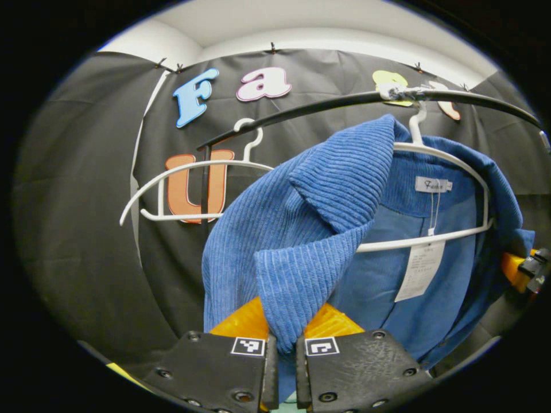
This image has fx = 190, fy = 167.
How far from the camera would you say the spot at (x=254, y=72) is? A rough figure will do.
The spot at (x=254, y=72) sits about 22 inches away.
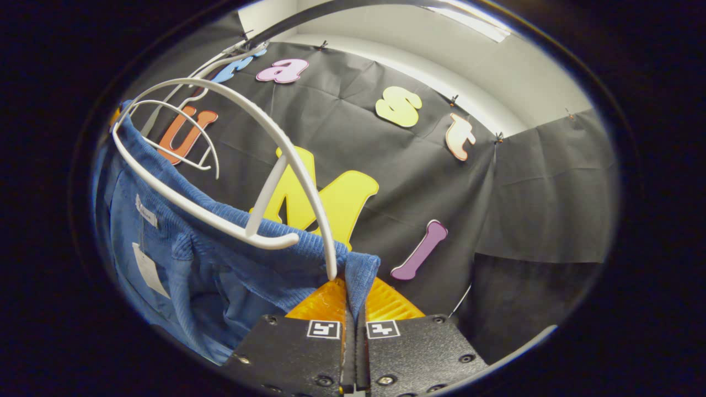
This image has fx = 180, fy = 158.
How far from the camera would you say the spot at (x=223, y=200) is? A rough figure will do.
The spot at (x=223, y=200) sits about 18 inches away.
